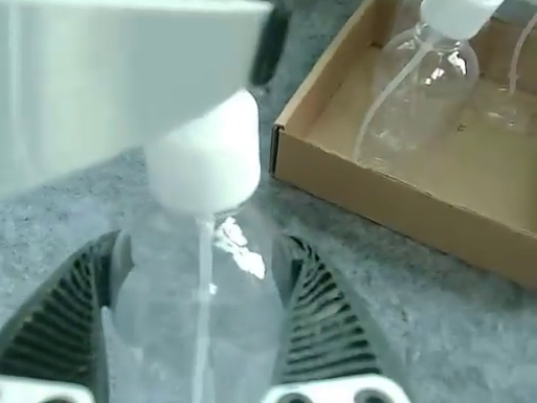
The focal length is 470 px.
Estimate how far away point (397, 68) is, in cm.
21.0
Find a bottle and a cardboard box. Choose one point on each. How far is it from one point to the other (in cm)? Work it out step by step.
Bottle: at (199, 267), depth ≈ 10.1 cm
Cardboard box: at (467, 194), depth ≈ 25.7 cm
Gap across the image ≈ 14.0 cm
Depth gap = 25.7 - 10.1 = 15.6 cm
Total distance = sqrt(gap across the image^2 + depth gap^2) = sqrt(14.0^2 + 15.6^2) = 21.0 cm
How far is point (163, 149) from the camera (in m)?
0.09
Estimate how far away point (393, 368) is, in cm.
8.1
